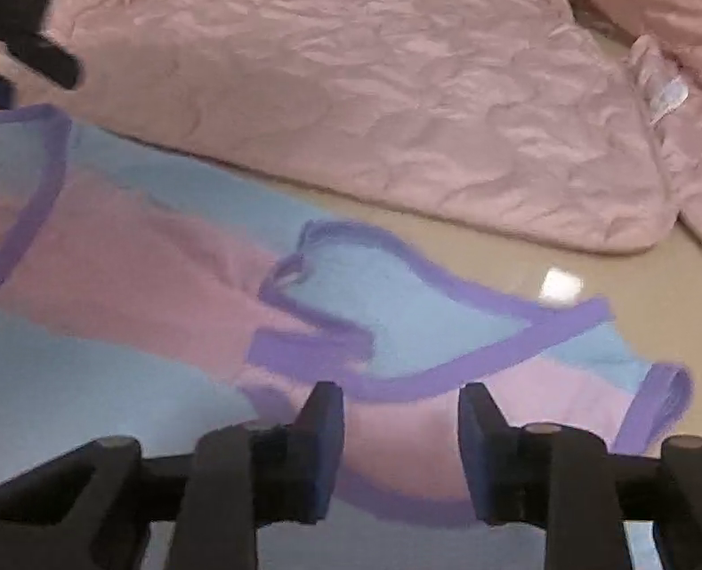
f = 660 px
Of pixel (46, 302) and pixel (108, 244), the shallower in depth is pixel (46, 302).
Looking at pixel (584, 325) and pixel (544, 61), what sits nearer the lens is pixel (584, 325).
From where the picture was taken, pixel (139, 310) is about 26.6 centimeters away.
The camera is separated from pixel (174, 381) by 23.3 centimeters.
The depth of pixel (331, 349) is 26.3 centimeters.
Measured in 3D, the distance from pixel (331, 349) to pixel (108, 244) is 12.2 centimeters.
